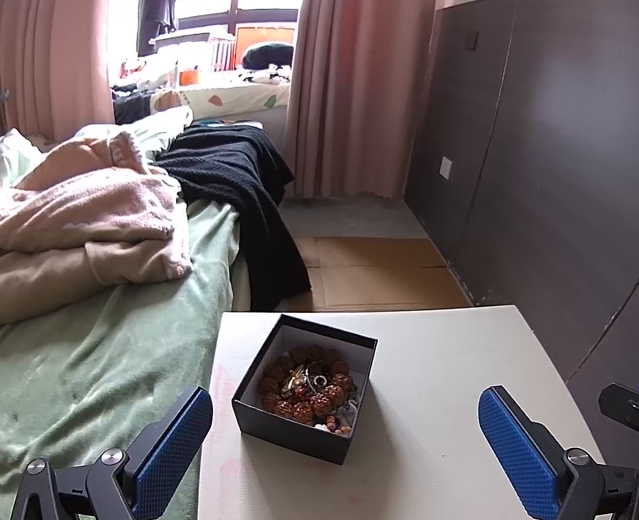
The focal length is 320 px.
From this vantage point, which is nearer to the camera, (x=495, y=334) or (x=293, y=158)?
(x=495, y=334)

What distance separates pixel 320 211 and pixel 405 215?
0.456 m

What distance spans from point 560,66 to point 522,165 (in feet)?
1.155

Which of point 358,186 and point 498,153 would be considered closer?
point 498,153

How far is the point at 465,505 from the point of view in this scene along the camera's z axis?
0.199 meters

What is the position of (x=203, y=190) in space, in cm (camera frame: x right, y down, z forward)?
(-25.2, -15.5, 65.3)

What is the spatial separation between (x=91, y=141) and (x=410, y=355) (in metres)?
0.748

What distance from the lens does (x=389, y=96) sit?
140.1 cm

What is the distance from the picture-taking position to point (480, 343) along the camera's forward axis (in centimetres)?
36.8

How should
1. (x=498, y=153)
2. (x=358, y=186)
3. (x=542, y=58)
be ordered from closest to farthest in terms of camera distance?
(x=542, y=58) < (x=498, y=153) < (x=358, y=186)

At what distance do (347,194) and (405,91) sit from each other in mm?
642

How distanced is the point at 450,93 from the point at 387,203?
734 mm

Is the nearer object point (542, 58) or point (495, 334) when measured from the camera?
point (495, 334)

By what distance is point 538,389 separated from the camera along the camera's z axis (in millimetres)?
300

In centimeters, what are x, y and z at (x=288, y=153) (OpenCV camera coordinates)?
(-15.6, -53.0, 152.2)

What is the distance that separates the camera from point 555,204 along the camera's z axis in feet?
2.220

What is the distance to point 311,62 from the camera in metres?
1.276

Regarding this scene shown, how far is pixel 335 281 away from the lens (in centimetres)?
118.1

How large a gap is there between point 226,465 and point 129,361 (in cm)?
17.4

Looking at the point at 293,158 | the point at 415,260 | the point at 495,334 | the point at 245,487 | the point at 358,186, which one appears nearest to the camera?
the point at 245,487

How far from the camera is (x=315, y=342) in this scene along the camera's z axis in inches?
12.78

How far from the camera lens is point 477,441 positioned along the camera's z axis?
0.840 feet

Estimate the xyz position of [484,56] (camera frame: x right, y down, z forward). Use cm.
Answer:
(59.9, -80.0, 91.4)
